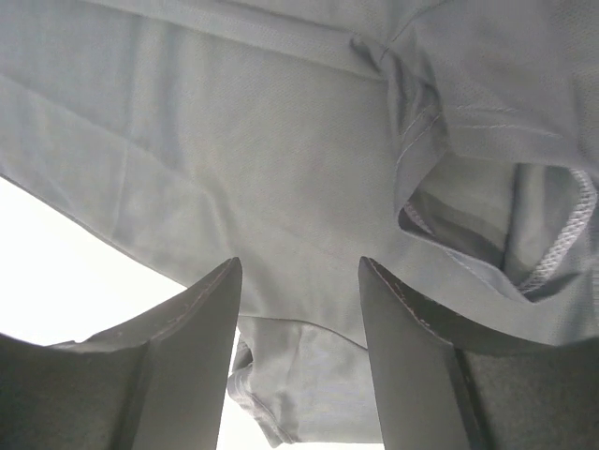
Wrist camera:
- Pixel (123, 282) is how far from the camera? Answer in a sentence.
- The depth at pixel (123, 282) is 30.7 cm.
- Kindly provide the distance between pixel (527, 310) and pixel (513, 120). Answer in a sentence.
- The actual distance between pixel (527, 310) and pixel (513, 120) is close to 10.2 cm.
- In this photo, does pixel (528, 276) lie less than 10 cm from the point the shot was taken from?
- No.
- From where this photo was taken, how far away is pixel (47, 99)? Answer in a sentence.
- The depth of pixel (47, 99) is 25.4 cm.
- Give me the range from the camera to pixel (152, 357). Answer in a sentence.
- The image puts pixel (152, 357) at a depth of 6.2 cm.
